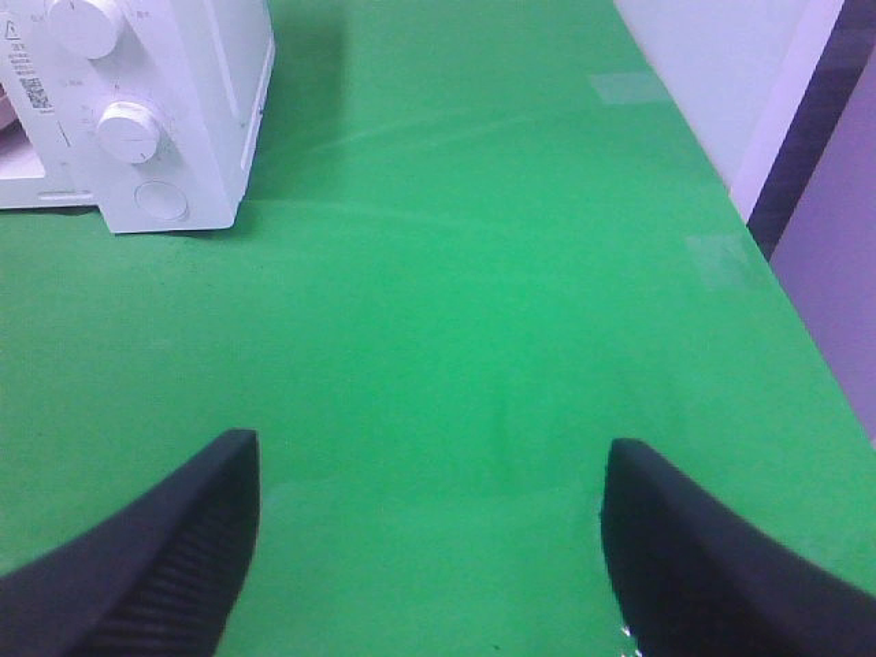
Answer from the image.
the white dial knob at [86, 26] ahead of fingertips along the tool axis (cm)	31.7
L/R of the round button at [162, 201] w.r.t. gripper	left
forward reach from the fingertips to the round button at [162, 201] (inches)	15.4
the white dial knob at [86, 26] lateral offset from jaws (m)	0.190 to the left
